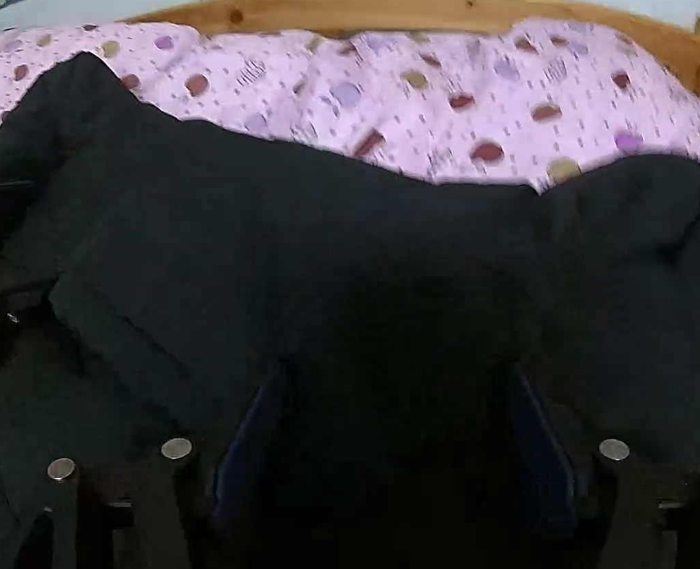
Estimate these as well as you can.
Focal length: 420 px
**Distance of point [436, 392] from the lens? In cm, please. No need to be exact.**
About 11 cm from the camera.

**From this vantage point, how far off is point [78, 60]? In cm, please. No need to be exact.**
22 cm.

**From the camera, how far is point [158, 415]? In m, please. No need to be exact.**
It's roughly 0.12 m from the lens.

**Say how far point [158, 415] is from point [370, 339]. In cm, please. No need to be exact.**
Around 7 cm, point to point.

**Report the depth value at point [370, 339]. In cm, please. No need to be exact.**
Somewhere near 12 cm.

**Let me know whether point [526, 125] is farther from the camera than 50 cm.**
no

